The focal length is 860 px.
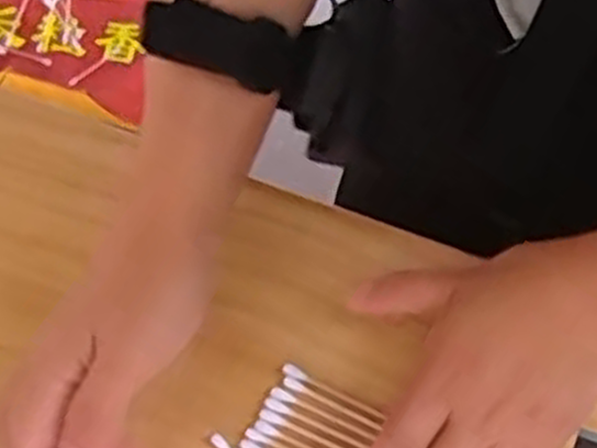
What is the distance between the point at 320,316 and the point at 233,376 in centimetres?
4.8

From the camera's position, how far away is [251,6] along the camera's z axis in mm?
339

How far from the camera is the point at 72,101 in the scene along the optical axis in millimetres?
1058

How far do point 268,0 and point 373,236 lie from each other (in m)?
0.126

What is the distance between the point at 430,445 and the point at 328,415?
5.8cm

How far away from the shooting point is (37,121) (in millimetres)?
466

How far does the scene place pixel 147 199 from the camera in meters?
0.341

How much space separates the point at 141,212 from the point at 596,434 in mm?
215

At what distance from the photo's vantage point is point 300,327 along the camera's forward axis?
0.399 meters

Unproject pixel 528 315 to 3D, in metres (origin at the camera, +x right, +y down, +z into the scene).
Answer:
(0.093, 0.037, 0.334)

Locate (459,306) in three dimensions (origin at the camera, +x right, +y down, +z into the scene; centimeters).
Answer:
(6.7, 3.5, 34.9)

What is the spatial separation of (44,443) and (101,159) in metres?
0.156

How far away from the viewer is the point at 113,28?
1.085 m

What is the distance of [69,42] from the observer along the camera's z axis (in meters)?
1.090

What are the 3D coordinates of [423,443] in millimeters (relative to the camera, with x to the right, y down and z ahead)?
(51, 90, 341)

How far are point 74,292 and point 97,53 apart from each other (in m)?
0.787

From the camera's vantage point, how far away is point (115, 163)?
44.4 centimetres

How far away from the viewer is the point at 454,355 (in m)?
0.343
